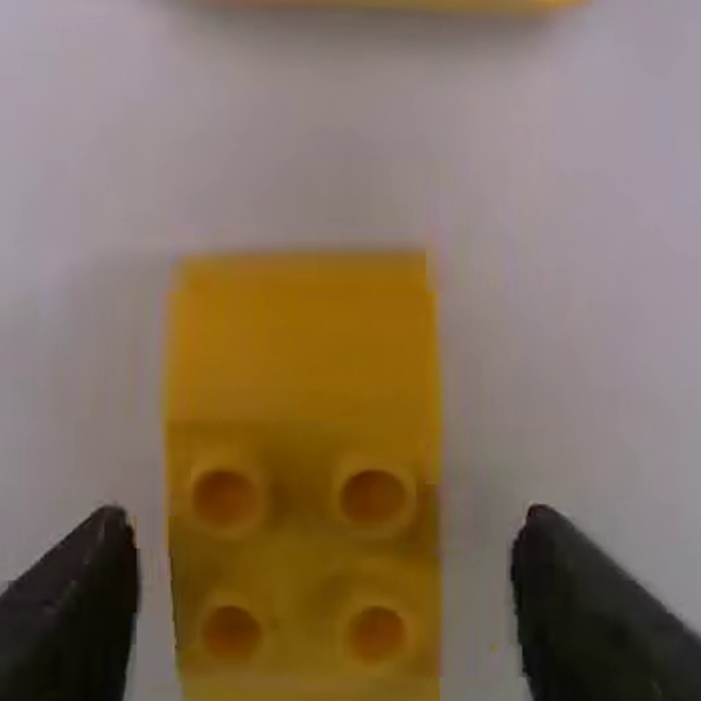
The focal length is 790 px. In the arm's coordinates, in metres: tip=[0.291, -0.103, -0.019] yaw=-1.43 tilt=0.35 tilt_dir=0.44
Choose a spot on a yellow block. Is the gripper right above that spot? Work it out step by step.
Yellow block: at (302, 362)
Spot straight below the gripper: (318, 551)
Gap right in the picture ≈ -0.001 m
Gap up in the picture ≈ 0.025 m
Picture right, in the arm's axes = (cos(yaw), sin(yaw)) = (cos(-1.43), sin(-1.43)) = (0.140, -0.990)
Picture up, in the arm's axes = (-sin(yaw), cos(yaw)) = (0.990, 0.140)
Move = gap right × picture right + gap up × picture up = -0.001 × (0.140, -0.990) + 0.025 × (0.990, 0.140) = (0.025, 0.004) m
New position = tip + move = (0.291, -0.103) + (0.025, 0.004) = (0.316, -0.099) m
Distance to move = √(0.025² + 0.004²) = 0.025 m
Lined up (within 0.02 m)? 0.025 ≥ 0.02, so no
